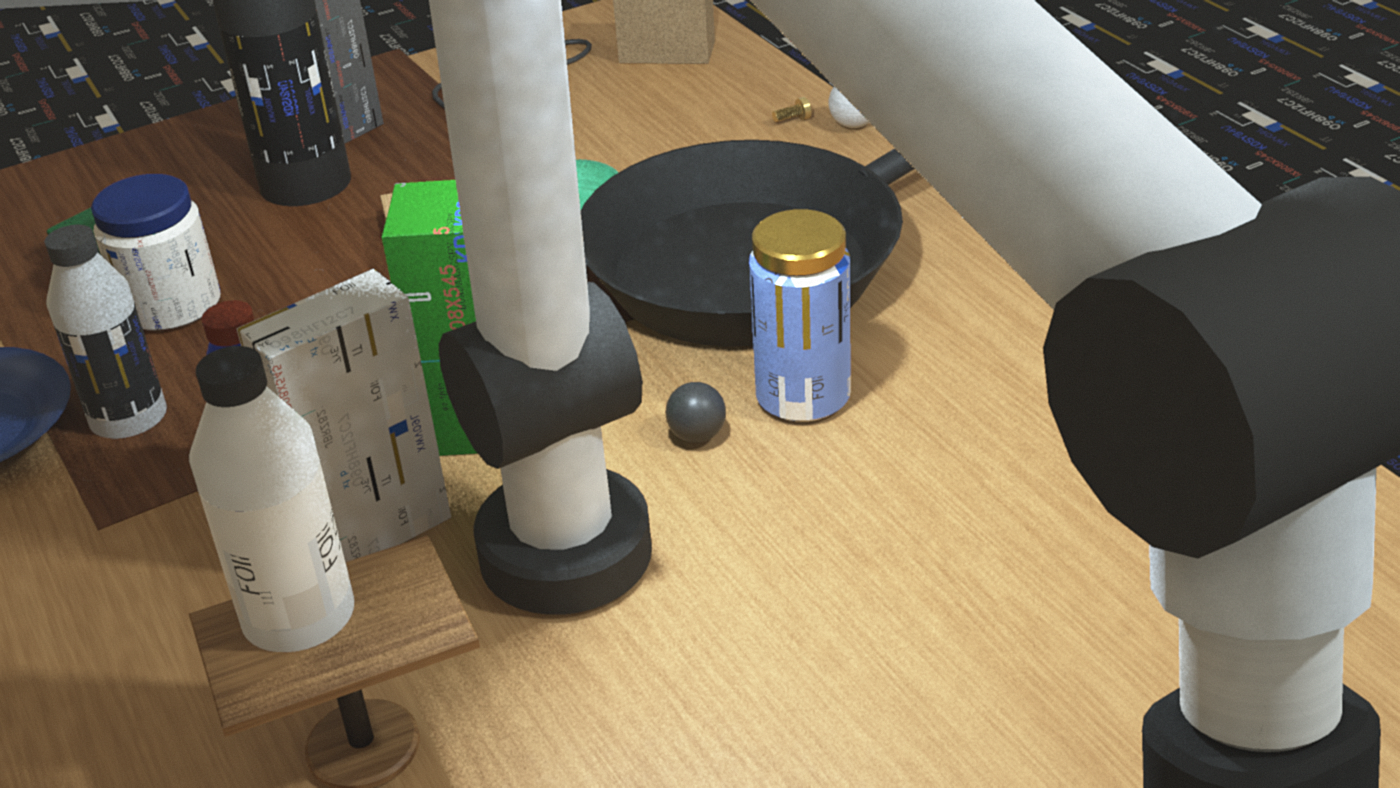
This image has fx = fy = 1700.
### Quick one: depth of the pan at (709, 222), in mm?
1324 millimetres

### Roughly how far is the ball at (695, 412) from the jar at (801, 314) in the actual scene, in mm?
93 millimetres

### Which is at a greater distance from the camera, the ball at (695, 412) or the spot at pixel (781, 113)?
The spot at pixel (781, 113)

